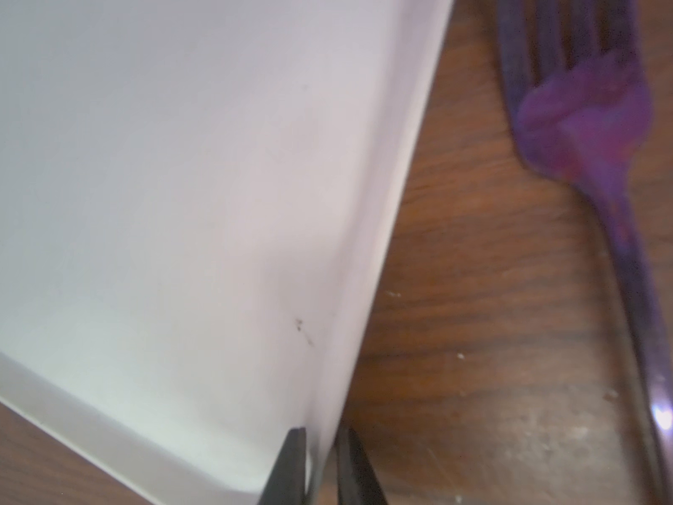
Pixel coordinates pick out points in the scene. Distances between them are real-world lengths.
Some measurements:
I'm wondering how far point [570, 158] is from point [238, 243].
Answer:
10.1 cm
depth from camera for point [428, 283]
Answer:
8.2 cm
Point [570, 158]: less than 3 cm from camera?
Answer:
No
